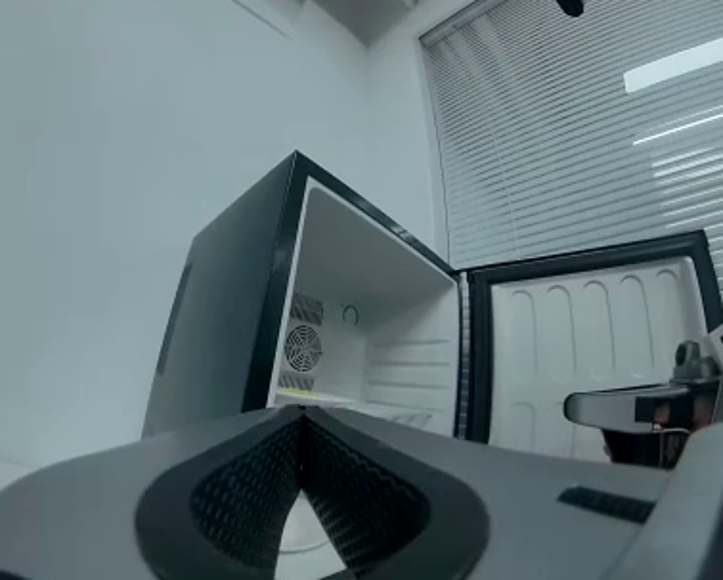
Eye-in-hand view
the fridge near (347, 330) distance to camera - 60.9 centimetres.
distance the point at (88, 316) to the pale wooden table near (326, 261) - Not in the image.
depth of the point at (387, 446) - 8.1 centimetres.
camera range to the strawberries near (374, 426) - Not in the image.
camera range to the point at (500, 98) - 72.3 centimetres.
